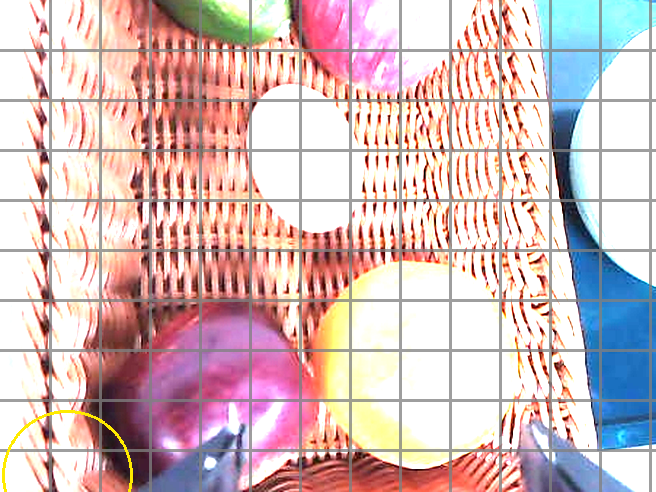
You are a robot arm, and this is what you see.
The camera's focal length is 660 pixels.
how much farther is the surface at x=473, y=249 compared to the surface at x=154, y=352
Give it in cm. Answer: About 7.9 cm
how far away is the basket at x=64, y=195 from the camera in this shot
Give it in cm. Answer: About 21.2 cm
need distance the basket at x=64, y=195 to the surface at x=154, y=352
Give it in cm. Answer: About 5.5 cm
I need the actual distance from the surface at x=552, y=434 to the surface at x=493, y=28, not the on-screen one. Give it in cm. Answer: About 22.5 cm
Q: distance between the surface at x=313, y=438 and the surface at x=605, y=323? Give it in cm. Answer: About 17.4 cm
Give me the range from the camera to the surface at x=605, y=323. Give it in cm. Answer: About 34.1 cm
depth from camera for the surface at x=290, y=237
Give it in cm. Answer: About 29.0 cm
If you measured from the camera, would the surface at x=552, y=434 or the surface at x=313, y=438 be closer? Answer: The surface at x=552, y=434
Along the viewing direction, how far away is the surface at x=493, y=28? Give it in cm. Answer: About 29.6 cm
